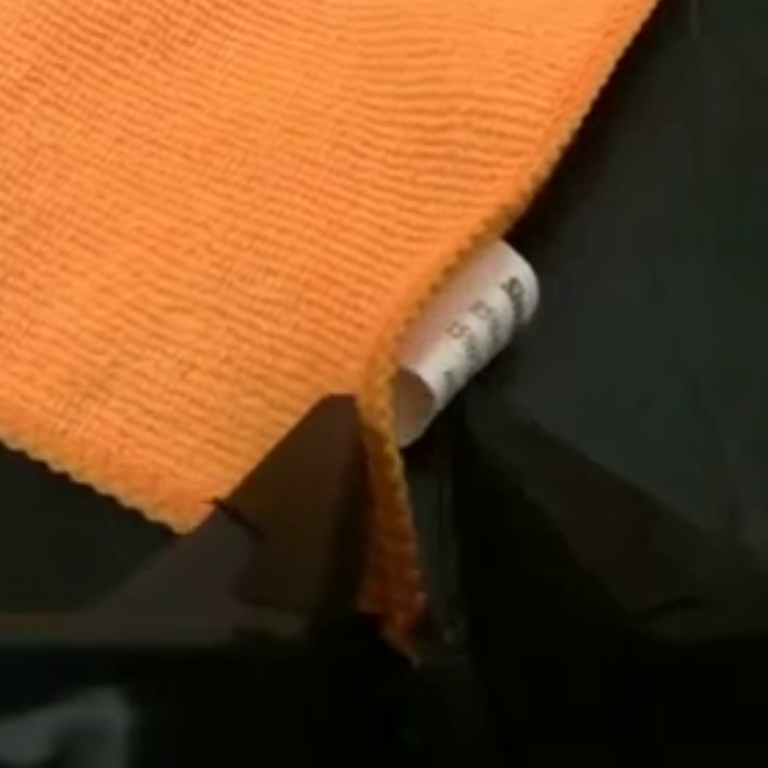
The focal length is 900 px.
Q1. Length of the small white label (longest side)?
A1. Somewhere around 0.023 meters.

